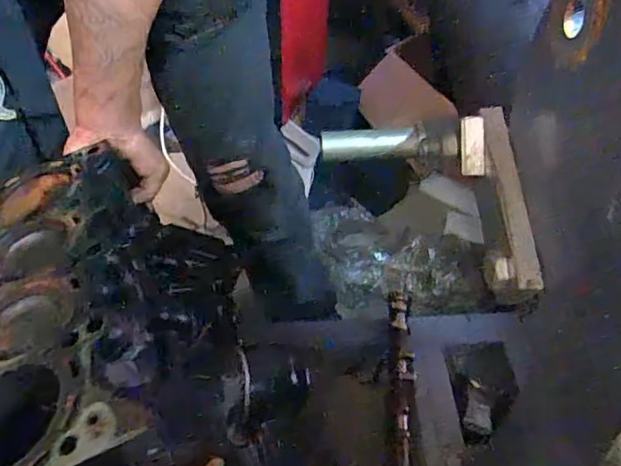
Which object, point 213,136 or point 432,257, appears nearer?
point 213,136

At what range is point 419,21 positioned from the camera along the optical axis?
1201mm

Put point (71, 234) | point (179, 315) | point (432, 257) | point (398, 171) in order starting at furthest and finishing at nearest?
1. point (398, 171)
2. point (432, 257)
3. point (179, 315)
4. point (71, 234)

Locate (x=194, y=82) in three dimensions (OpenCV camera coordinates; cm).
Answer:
(-11.2, -14.7, 50.9)

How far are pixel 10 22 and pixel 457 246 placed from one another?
879mm

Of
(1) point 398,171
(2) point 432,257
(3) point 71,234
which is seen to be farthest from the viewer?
(1) point 398,171

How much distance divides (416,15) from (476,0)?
0.171m

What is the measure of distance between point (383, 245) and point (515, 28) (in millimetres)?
518

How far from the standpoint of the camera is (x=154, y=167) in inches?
21.94

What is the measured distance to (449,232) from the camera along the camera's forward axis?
1.114 metres

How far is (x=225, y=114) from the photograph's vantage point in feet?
1.753

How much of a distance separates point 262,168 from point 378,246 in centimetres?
53.0

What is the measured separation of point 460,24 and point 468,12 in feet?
0.100

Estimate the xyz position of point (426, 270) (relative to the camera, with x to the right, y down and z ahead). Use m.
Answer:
(0.229, 0.072, 1.014)

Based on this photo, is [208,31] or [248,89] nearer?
[208,31]

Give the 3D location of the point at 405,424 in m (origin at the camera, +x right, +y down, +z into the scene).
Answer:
(0.126, 0.246, 0.687)

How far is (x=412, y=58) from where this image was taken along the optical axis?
1.220 m

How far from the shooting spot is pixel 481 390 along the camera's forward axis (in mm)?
777

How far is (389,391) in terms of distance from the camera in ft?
2.372

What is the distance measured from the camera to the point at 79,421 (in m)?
0.327

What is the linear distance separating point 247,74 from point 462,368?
55.6cm

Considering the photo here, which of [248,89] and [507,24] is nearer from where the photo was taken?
[248,89]

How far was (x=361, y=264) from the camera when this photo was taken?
1042 millimetres
